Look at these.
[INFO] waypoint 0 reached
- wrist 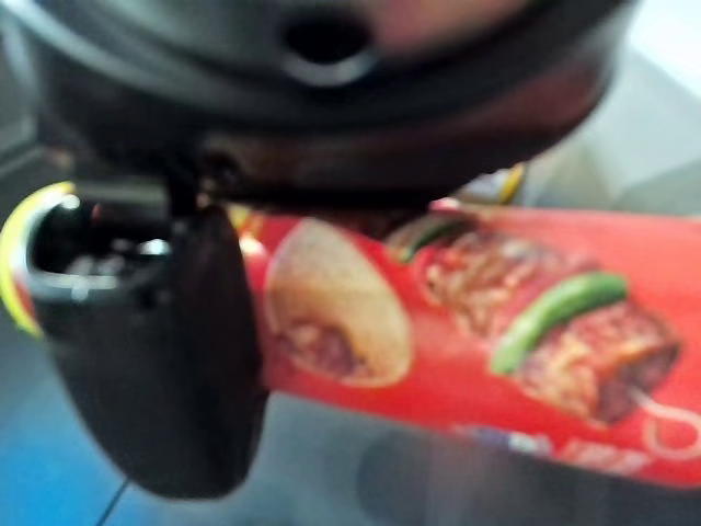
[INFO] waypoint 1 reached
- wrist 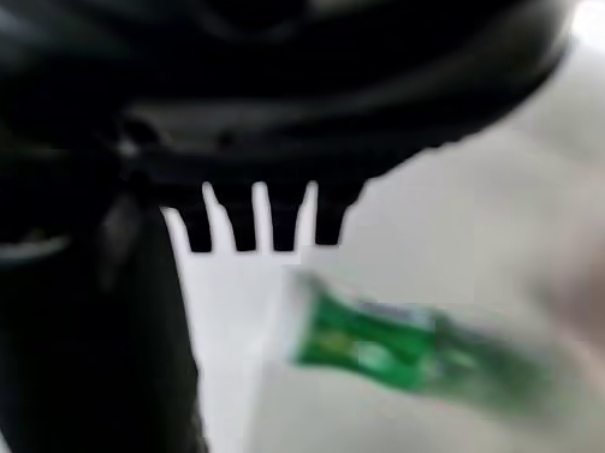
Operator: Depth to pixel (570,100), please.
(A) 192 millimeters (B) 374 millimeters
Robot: (A)
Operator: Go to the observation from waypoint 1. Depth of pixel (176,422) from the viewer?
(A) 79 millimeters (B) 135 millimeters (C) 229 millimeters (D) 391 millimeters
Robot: (A)
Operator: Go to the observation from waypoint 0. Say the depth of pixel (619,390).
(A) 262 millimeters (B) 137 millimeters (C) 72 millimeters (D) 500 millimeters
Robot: (C)
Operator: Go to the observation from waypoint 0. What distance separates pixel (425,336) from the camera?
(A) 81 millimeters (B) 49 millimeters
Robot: (A)
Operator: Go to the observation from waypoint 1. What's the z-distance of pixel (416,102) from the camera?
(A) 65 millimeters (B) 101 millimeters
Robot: (A)
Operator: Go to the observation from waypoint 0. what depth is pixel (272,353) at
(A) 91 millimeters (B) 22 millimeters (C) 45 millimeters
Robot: (A)
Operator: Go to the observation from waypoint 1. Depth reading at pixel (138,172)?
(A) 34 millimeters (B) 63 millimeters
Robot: (B)
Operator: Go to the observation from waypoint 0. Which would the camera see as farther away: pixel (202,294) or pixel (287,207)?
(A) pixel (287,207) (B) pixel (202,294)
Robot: (A)
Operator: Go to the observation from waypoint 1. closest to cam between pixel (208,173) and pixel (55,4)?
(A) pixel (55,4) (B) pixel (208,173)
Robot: (A)
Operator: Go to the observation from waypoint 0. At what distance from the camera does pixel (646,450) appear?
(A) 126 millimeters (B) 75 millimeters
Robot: (B)
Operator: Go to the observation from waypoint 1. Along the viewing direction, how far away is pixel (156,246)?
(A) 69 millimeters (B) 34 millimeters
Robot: (A)
